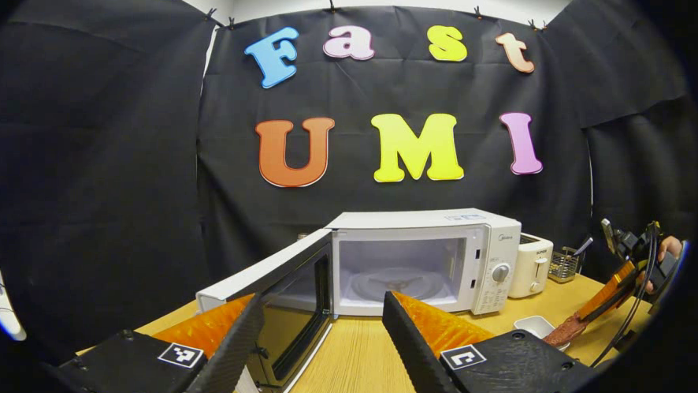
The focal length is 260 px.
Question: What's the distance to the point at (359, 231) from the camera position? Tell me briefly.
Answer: The distance between the lens and the point at (359, 231) is 438 millimeters.

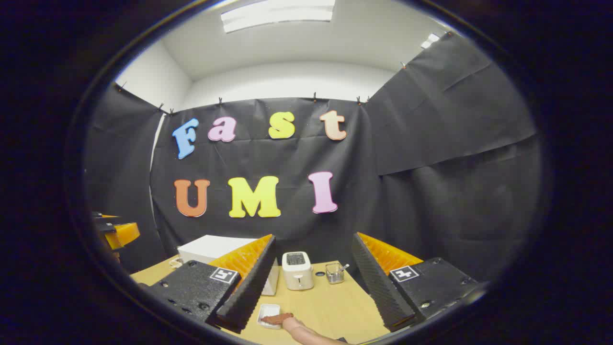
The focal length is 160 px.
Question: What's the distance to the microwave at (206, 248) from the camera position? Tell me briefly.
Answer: The distance between the lens and the microwave at (206, 248) is 513 millimeters.

